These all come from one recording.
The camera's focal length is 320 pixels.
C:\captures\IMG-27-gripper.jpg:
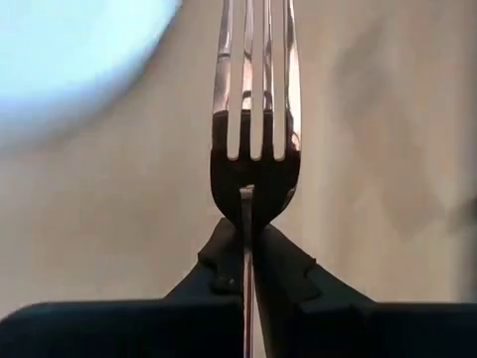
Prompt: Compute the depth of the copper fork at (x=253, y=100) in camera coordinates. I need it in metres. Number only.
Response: 0.087

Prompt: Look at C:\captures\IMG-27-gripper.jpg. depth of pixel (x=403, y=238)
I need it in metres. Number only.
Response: 0.290

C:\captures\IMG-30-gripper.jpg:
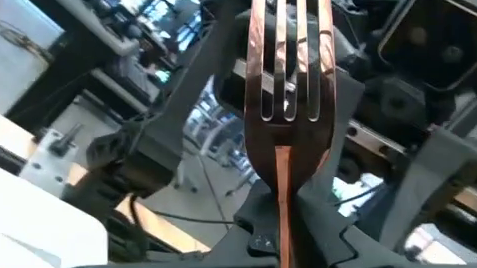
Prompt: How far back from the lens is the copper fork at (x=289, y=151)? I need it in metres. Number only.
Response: 0.091

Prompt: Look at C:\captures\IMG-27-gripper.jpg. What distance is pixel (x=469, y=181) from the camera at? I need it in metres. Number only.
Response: 0.335

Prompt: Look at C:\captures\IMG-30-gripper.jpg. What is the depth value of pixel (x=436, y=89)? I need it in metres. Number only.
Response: 0.161

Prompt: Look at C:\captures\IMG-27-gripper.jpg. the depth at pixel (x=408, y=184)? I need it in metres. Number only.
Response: 0.292

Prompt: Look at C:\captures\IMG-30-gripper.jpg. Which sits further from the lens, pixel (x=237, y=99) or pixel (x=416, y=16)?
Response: pixel (x=237, y=99)

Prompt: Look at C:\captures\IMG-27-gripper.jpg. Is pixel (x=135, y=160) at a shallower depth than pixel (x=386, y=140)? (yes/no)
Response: yes

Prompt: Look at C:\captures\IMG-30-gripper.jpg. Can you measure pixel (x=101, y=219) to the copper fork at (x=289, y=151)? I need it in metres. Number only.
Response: 0.372

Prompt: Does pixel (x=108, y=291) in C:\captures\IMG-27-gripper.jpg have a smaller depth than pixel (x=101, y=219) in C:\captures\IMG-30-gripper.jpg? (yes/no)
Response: yes

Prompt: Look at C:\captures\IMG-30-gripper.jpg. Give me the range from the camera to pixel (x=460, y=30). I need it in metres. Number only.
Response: 0.143

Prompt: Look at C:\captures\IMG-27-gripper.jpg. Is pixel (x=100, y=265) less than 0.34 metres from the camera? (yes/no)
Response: yes

